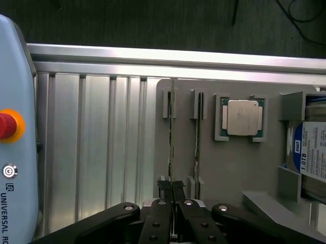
pixel (243, 28)-pixel (8, 130) closer to camera:
pixel (8, 130)
the grey holder at pixel (229, 167) distance from lens:
25.7 centimeters
farther item, pixel (144, 47) vs the ram at pixel (171, 137):
pixel (144, 47)
camera-to-pixel (88, 127) distance:
26.2 centimeters
the grey holder at pixel (229, 167) to the ram at pixel (171, 137) straight line:
8.4 centimeters
lens-to-pixel (126, 103) distance:
26.3 centimeters
measured distance pixel (243, 28) to pixel (126, 103):
111.5 centimeters
lens-to-pixel (272, 71) distance:
27.0 centimeters
